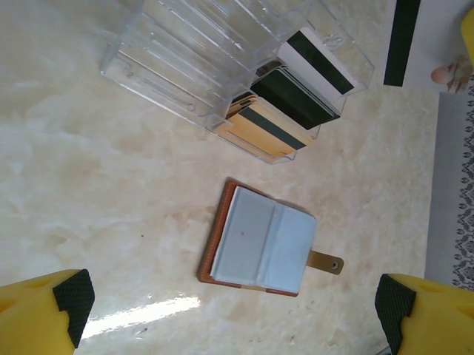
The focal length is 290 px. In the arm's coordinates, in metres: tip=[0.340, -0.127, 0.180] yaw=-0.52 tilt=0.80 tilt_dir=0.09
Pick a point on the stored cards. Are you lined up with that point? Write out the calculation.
Stored cards: pixel (285, 103)
Where the gripper would land if lowered vertically: (94, 218)
Gap right in the picture ≈ 0.141 m
Gap up in the picture ≈ 0.097 m
Picture right, in the arm's axes = (cos(yaw), sin(yaw)) = (cos(-0.52), sin(-0.52)) = (0.868, -0.497)
Picture up, in the arm's axes = (-sin(yaw), cos(yaw)) = (0.497, 0.868)
Move = gap right × picture right + gap up × picture up = 0.141 × (0.868, -0.497) + 0.097 × (0.497, 0.868) = (0.171, 0.014) m
Goal = tip + move = (0.340, -0.127) + (0.171, 0.014) = (0.511, -0.113) m
Length of the move = √(0.171² + 0.014²) = 0.172 m
Lined up (within 0.02 m)? 0.172 ≥ 0.02, so no
